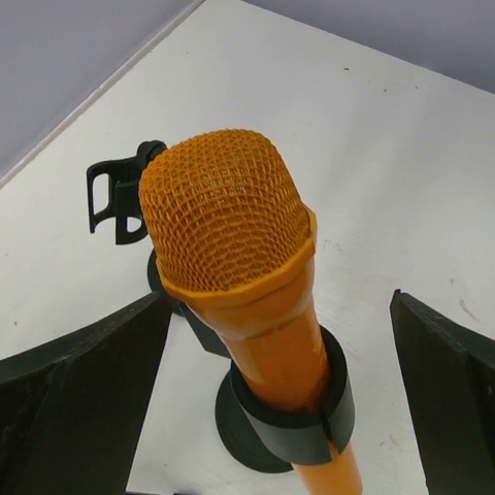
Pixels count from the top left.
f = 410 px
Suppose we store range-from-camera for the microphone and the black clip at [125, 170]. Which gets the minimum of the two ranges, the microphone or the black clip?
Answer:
The microphone
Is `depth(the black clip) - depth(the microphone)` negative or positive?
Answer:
Positive
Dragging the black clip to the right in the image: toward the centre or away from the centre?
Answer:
Toward the centre
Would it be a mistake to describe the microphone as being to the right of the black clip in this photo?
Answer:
No
